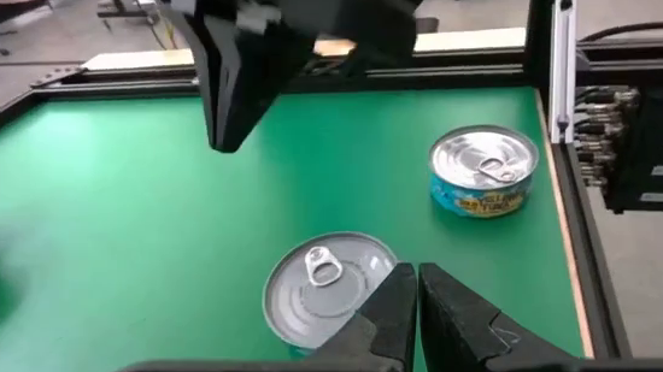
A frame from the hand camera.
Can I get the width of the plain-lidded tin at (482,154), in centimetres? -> 7.5
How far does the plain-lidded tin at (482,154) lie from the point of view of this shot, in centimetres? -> 31.3
